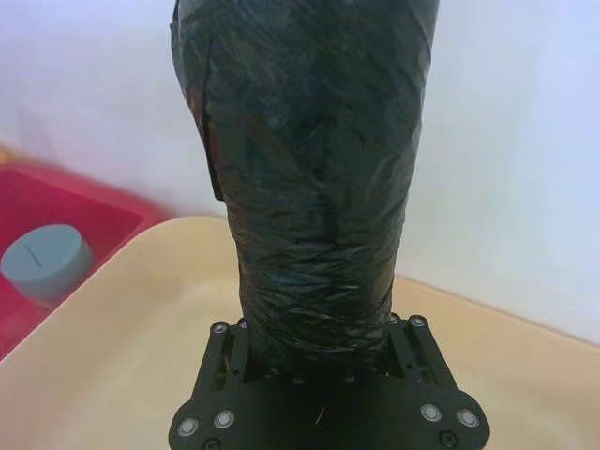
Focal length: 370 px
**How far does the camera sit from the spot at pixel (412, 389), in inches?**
4.2 inches

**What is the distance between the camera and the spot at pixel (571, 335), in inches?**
8.6 inches

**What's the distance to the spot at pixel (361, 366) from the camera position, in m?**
0.119 meters

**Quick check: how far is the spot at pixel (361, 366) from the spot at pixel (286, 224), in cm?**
5.9 centimeters

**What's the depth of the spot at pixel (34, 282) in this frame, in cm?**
23.1 centimeters

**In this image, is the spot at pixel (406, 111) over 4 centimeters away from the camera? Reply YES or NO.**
YES

